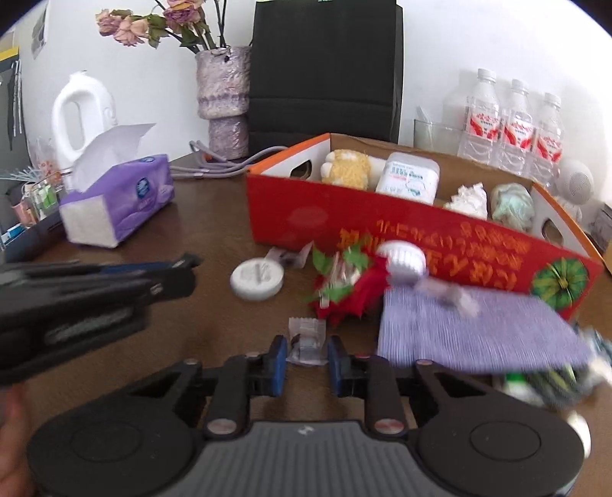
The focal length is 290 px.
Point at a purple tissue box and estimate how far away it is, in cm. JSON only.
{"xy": [100, 216], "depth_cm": 24.0}
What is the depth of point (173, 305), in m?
0.202
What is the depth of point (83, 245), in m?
0.277
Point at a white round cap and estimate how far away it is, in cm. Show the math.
Position in the image: (258, 278)
Endpoints: (230, 279), (283, 279)
Apparent size = 283 - 230 = 53 px
Actual size ≈ 4.1 cm
Distance = focal length · actual size / apparent size = 290 · 4.1 / 53 = 22.4 cm
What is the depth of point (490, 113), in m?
0.326
